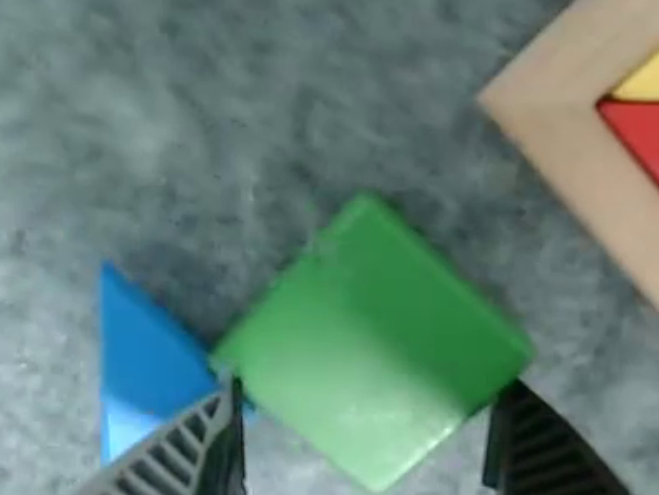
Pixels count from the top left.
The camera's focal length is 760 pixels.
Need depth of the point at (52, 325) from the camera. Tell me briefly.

Its depth is about 11.7cm.

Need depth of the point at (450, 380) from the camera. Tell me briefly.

Its depth is about 11.0cm.

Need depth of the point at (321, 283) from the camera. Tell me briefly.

Its depth is about 10.6cm.

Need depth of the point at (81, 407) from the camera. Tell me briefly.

Its depth is about 12.2cm.

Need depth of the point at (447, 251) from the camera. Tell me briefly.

Its depth is about 11.3cm.

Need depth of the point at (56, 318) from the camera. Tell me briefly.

Its depth is about 11.7cm.

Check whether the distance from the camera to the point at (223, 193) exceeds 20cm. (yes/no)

no

